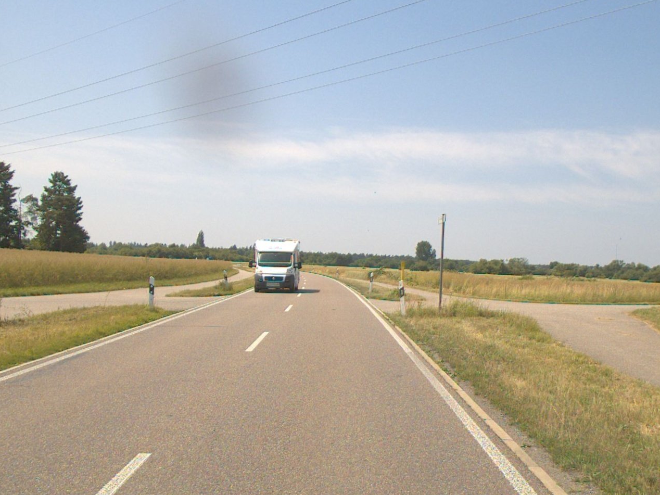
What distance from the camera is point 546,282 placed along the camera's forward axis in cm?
5537

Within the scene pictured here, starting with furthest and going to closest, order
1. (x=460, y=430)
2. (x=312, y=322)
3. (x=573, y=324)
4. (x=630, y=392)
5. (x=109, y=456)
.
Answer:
(x=573, y=324), (x=312, y=322), (x=630, y=392), (x=460, y=430), (x=109, y=456)

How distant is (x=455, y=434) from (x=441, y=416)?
2.93ft

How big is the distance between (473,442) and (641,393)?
4.12m

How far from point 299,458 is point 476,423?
222 centimetres

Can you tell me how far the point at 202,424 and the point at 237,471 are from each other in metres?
1.86

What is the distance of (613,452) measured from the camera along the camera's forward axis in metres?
6.90

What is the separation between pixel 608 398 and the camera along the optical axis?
32.0 feet

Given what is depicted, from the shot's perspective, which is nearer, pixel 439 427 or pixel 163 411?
pixel 439 427

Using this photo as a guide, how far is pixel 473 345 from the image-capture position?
16065 mm

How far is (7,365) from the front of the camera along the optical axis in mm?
12326

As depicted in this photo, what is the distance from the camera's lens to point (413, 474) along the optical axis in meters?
6.00

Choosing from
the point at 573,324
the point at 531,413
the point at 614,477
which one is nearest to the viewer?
the point at 614,477

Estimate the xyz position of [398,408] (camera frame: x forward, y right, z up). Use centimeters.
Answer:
(891, 74, -164)

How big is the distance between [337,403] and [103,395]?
8.96 ft

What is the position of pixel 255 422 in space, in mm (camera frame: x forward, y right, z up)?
(8061, -708, -1596)

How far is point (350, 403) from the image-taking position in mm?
9234

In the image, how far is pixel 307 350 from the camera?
49.1ft

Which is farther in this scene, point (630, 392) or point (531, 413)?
point (630, 392)

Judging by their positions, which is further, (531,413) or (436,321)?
(436,321)

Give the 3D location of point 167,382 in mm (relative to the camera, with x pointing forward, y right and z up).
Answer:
(10753, -2065, -1641)

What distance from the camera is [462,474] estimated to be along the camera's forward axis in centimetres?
611

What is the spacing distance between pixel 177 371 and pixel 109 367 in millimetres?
1174
